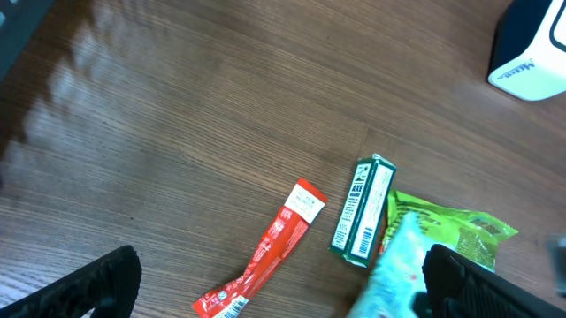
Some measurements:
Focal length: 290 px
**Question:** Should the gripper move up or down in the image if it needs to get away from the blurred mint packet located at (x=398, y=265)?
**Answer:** up

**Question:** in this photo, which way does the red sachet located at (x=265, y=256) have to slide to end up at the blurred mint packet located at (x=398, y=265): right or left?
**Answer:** right

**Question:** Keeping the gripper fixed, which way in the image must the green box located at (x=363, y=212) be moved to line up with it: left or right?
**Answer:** left

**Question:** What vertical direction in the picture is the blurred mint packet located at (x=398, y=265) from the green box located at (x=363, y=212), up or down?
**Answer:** down

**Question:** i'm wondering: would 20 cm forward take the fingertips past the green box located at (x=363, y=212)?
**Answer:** yes

